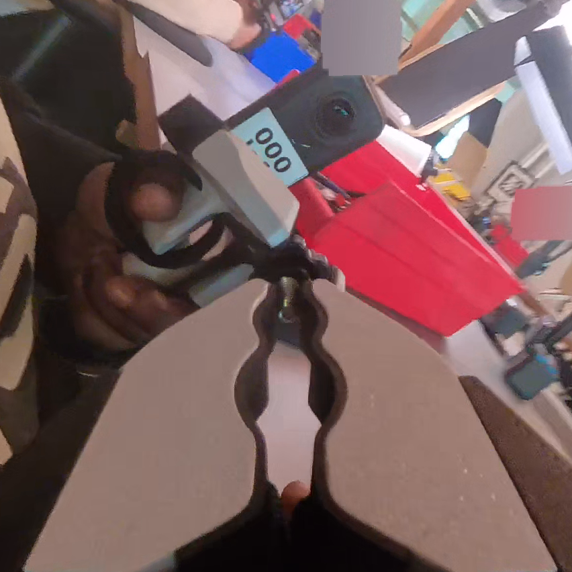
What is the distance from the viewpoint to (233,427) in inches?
3.27

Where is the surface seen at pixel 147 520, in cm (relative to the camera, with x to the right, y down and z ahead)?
(-1.8, 3.1, 6.8)

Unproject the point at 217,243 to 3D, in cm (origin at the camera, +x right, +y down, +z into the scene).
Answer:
(-2.7, -1.6, 21.7)

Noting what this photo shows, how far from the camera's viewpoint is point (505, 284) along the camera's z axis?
1.909 ft

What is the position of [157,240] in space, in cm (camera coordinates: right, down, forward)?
(-4.4, -1.5, 18.9)

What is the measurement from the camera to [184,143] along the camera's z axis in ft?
0.638

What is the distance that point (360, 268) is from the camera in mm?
498

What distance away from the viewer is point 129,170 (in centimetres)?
19.3

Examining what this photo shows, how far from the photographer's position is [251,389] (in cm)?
9.7

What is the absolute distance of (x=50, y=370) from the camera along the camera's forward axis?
19.2 centimetres

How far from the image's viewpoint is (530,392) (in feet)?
2.259

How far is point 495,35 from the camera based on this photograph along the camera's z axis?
1397 mm
